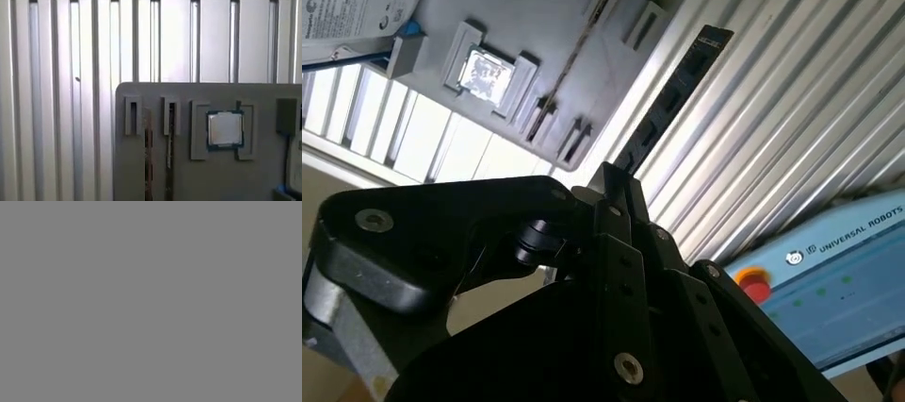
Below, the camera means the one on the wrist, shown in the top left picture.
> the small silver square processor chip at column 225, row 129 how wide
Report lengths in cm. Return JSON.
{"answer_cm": 3.4}
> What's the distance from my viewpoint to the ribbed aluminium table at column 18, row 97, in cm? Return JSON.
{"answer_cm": 34.2}
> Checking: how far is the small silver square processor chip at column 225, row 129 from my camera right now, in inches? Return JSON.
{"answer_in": 12.9}
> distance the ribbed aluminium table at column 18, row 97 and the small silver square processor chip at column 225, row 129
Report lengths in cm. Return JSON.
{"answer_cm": 20.4}
